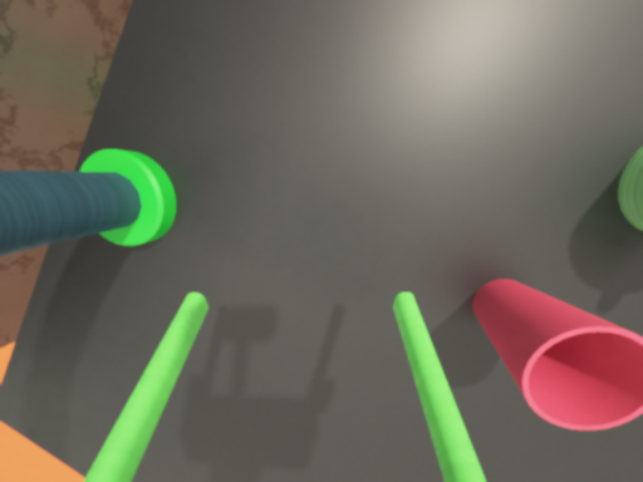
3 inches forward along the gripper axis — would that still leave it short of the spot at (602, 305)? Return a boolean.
false
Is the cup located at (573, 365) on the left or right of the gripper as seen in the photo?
right
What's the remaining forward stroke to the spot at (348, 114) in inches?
5.5 inches
